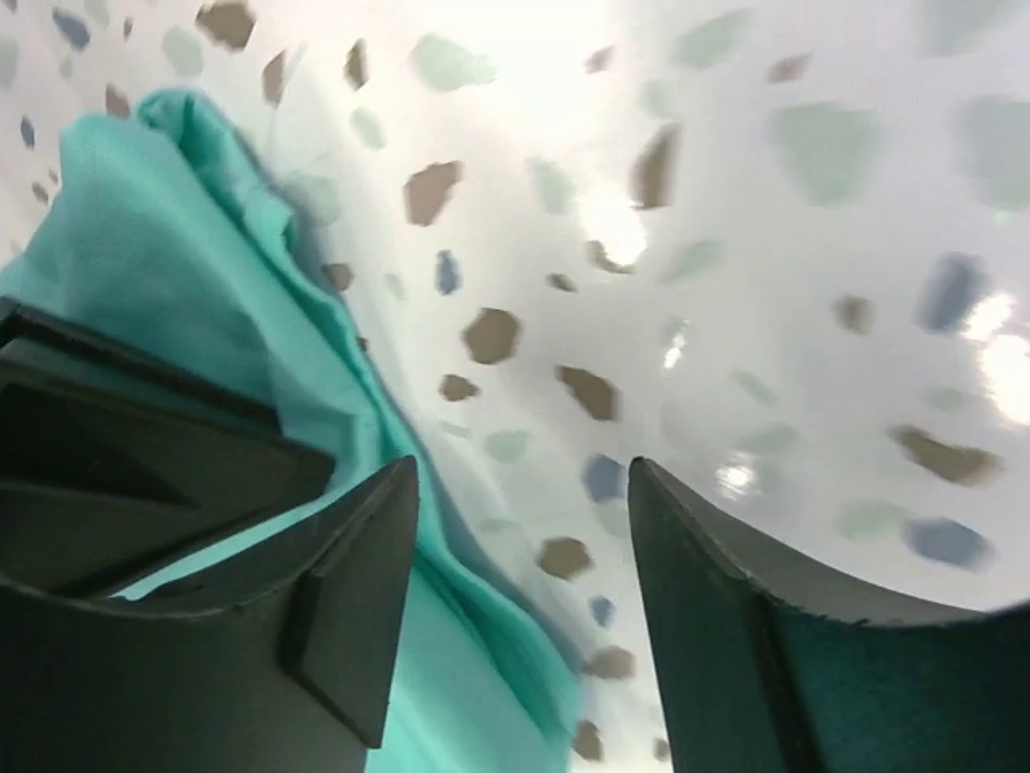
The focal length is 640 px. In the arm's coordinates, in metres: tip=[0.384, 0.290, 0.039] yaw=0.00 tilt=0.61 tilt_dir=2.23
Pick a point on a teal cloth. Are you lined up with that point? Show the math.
Teal cloth: pixel (163, 245)
Spot straight below the gripper: (563, 425)
Gap right in the picture: about -0.105 m
Gap up in the picture: about 0.046 m
Picture right, in the arm's axes = (cos(yaw), sin(yaw)) = (cos(0.00), sin(0.00)) = (1.000, 0.000)
Picture up, in the arm's axes = (-sin(yaw), cos(yaw)) = (0.000, 1.000)
Move = gap right * picture right + gap up * picture up = -0.105 * (1.000, 0.000) + 0.046 * (0.000, 1.000) = (-0.105, 0.046) m
Goal = tip + move = (0.384, 0.290) + (-0.105, 0.046) = (0.279, 0.336) m
Distance to move = sqrt((-0.105)^2 + 0.046^2) = 0.115 m
Lined up (within 0.02 m)? 0.115 >= 0.02, so no
